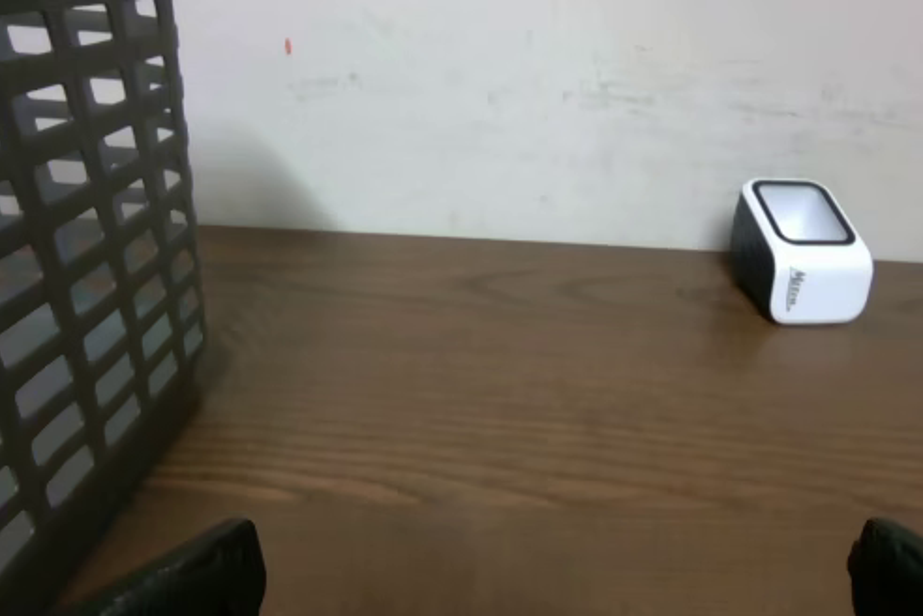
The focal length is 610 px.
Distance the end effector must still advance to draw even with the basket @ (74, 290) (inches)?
6.0 inches
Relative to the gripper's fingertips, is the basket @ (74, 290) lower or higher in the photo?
higher
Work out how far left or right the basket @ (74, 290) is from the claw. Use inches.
left by 7.4 inches
